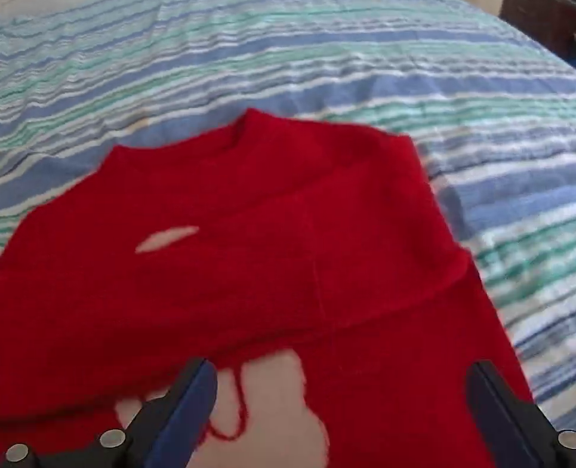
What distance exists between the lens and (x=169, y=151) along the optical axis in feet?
1.01

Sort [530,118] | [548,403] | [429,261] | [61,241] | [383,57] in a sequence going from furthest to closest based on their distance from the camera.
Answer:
[383,57] → [530,118] → [61,241] → [429,261] → [548,403]

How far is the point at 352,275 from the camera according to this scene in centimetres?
20.6

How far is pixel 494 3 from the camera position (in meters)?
2.44

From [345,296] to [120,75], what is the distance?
468 mm

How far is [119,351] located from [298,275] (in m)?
0.11

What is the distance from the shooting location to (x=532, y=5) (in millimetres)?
1300

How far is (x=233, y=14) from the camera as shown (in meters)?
0.61

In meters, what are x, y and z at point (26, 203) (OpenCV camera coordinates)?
(-0.250, -0.034, 0.285)

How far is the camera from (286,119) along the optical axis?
0.32m

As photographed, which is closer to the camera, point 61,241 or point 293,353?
point 293,353

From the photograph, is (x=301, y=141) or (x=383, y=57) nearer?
(x=301, y=141)

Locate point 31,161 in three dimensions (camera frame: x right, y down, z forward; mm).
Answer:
(-290, -86, 335)

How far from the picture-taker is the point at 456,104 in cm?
35.8

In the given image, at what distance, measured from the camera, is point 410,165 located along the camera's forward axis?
0.871 ft

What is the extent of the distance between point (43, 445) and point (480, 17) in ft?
3.33

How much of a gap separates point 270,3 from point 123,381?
73.8cm

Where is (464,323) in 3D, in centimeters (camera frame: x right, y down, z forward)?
(9.8, 5.0, 18.5)

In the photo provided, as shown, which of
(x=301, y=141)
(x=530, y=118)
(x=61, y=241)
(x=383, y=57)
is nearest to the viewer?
(x=61, y=241)

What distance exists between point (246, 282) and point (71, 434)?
13.3 centimetres

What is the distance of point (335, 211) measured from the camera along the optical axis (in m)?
0.24

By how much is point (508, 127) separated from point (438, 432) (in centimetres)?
32.6

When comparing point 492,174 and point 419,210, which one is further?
point 492,174
